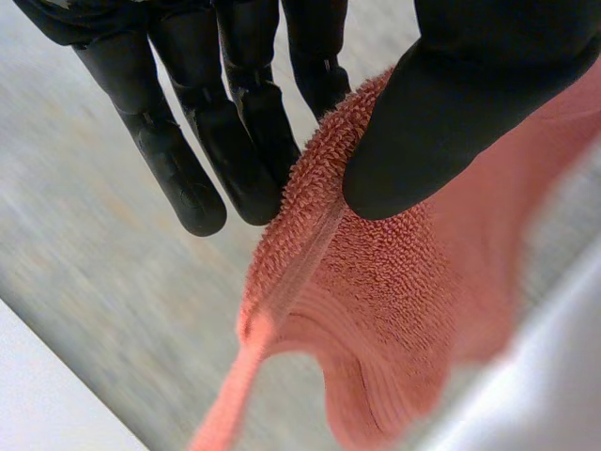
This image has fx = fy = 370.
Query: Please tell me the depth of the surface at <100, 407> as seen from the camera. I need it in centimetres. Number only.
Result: 52.7
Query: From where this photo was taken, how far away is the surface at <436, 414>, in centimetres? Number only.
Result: 55.3
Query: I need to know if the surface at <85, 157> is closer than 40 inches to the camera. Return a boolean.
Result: True
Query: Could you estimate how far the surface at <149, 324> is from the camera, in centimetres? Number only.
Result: 56.3
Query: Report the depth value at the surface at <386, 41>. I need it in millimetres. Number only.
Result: 604
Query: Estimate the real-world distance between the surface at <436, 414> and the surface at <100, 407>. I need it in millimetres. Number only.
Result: 494
